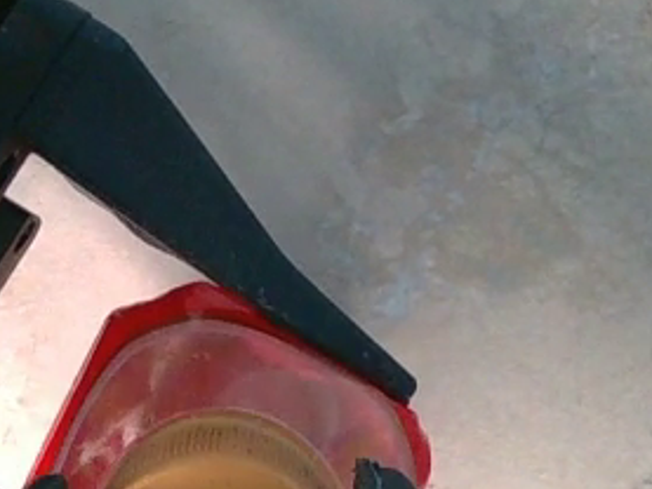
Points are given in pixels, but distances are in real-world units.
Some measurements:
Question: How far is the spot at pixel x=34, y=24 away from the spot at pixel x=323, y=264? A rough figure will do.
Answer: 20cm.

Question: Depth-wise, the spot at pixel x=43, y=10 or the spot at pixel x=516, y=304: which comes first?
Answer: The spot at pixel x=43, y=10.

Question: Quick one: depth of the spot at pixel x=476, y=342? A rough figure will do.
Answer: 32cm.

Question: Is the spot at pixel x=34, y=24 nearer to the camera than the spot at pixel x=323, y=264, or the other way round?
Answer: The spot at pixel x=34, y=24.

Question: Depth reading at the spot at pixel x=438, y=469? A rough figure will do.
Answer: 31cm.

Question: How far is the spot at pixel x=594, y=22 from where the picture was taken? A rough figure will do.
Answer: 34cm.

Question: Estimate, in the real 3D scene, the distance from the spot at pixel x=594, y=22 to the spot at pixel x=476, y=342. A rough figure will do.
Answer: 12cm.

